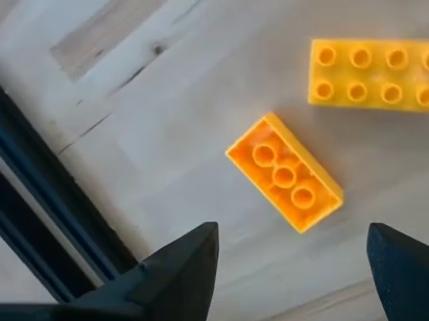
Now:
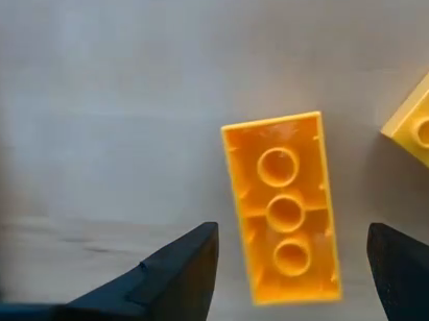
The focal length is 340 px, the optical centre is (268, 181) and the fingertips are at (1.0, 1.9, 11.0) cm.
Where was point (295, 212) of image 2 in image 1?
[289, 173]
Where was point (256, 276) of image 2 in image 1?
[291, 218]
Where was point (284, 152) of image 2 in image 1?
[262, 146]
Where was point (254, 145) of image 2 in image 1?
[246, 151]
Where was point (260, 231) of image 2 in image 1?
[279, 193]
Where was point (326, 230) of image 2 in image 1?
[310, 173]
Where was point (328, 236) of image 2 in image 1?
[313, 175]
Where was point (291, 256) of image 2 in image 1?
[303, 197]
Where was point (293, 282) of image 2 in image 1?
[313, 210]
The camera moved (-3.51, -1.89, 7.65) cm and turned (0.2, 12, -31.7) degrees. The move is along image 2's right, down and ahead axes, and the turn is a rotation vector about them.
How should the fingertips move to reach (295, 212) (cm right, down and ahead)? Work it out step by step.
In image 1: (289, 173)
Lens distortion: small
Without the rotation = (289, 173) rotated by (-0.2, -12, 31.7) degrees = (222, 167)
Parallax in x = 222 - 295 = -73 px
Pixels from centre = 222 - 268 = -46 px
Depth = (focal length × move right - pixels from centre × move ahead) / parallax = (340 × (-3.51) - (-46) × 7.65) / (-73) = (-1193.4 - (-351.9)) / (-73) = -841.5 / (-73) = 11.5 cm
Right of the camera = (x - centre x) × depth / focal length = (295 - 268) × 11.5 / 340 = 0.9 cm
Down from the camera = (y - centre y) × depth / focal length = (212 - 181) × 11.5 / 340 = 1.0 cm
Offset = (right, down, depth) - fingertips = (0.9, 1.0, 11.5) - (1.0, 1.9, 11.0) = (-0.1, -0.9, 0.5) cm
Is that point where the fingertips would close? maybe
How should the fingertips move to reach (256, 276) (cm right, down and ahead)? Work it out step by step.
In image 1: (291, 218)
Lens distortion: small
Without the rotation = (291, 218) rotated by (-0.2, -12, 31.7) degrees = (199, 207)
Parallax in y = 207 - 276 = -69 px
Pixels from centre = 207 - 181 = 26 px
Depth = (focal length × move down - pixels from centre × move ahead) / parallax = (340 × (-1.89) - 26 × 7.65) / (-69) = (-642.6 - 198.9) / (-69) = -841.5 / (-69) = 12.2 cm
Right of the camera = (x - centre x) × depth / focal length = (256 - 268) × 12.2 / 340 = -0.4 cm
Down from the camera = (y - centre y) × depth / focal length = (276 - 181) × 12.2 / 340 = 3.4 cm
Offset = (right, down, depth) - fingertips = (-0.4, 3.4, 12.2) - (1.0, 1.9, 11.0) = (-1.4, 1.5, 1.2) cm
Is that point where the fingertips would close? no
